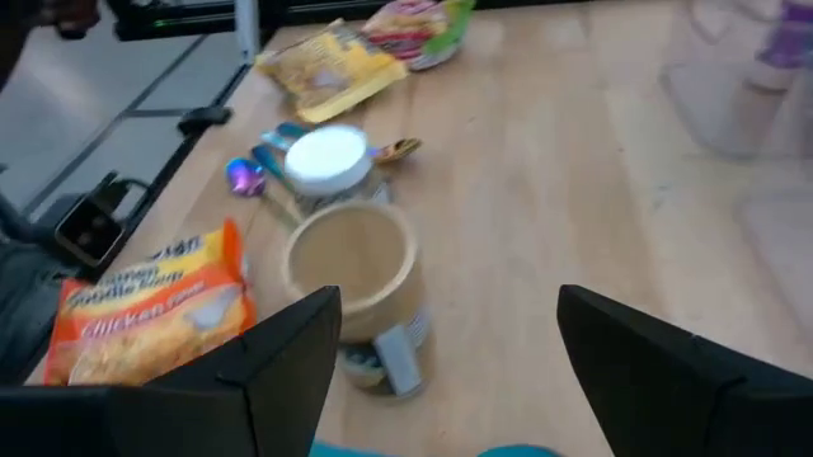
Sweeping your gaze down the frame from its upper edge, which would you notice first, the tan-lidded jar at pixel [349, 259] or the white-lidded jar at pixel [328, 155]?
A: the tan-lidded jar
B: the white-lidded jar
B: the white-lidded jar
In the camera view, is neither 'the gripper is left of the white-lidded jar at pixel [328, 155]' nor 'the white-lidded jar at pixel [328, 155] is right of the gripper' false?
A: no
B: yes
A: no
